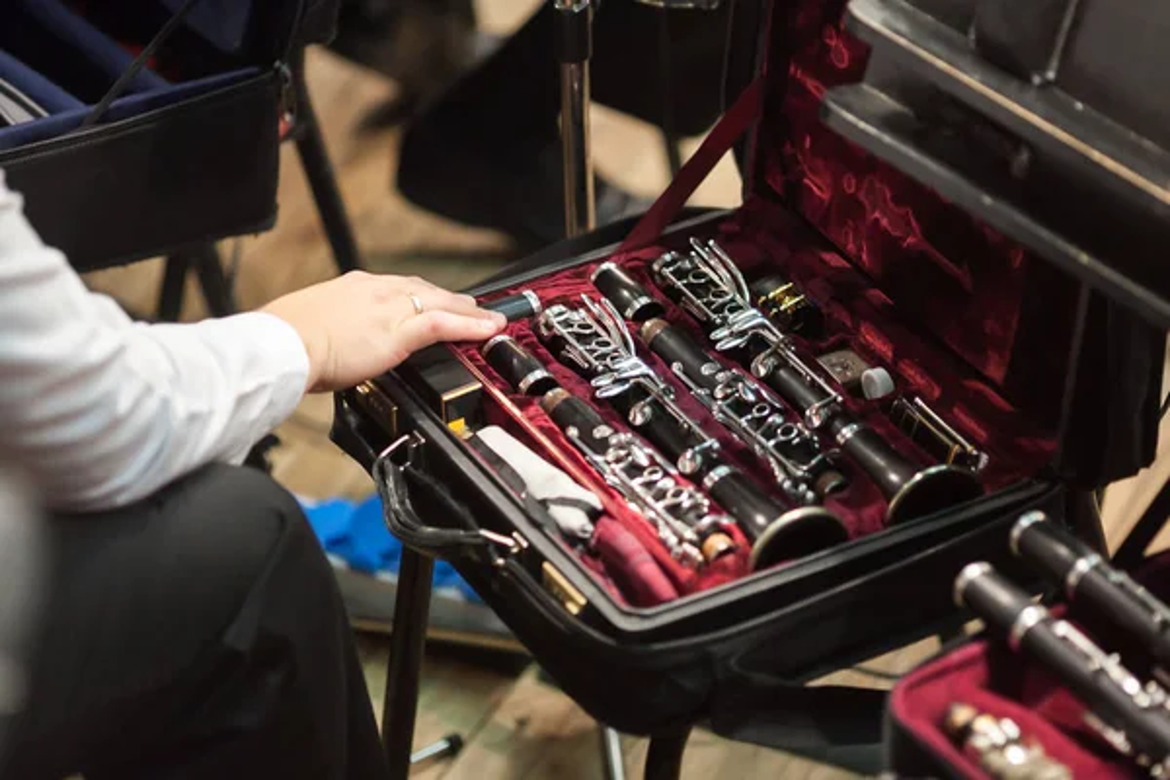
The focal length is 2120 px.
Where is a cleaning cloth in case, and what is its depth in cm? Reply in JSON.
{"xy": [546, 484], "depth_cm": 162.7}
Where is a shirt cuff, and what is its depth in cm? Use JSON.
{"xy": [275, 359], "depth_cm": 154.1}
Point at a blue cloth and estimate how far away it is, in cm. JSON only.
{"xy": [369, 541], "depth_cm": 221.9}
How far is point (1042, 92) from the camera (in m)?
1.396
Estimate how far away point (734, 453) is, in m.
1.688
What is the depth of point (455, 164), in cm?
271.7
